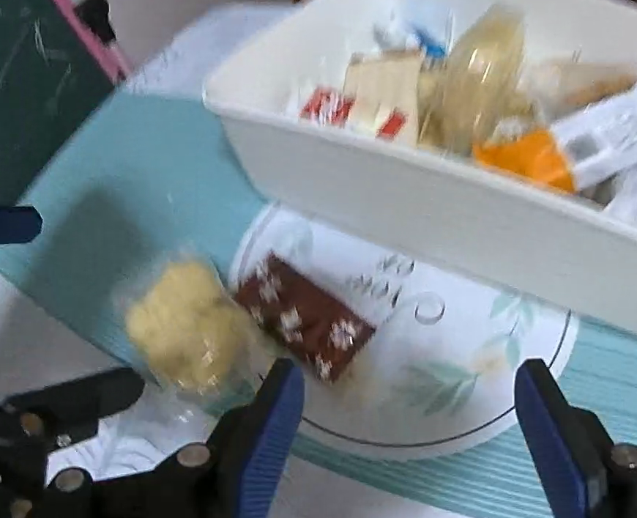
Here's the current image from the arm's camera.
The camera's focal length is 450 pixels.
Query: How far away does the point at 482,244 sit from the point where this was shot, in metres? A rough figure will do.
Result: 0.20 metres
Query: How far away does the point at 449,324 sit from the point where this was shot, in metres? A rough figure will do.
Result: 0.23 metres
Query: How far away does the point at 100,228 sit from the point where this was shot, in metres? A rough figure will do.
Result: 0.32 metres
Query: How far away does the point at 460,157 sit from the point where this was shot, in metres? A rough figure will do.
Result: 0.25 metres
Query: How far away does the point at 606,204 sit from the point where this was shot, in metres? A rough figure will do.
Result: 0.20 metres
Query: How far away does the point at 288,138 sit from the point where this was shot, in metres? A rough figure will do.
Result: 0.22 metres
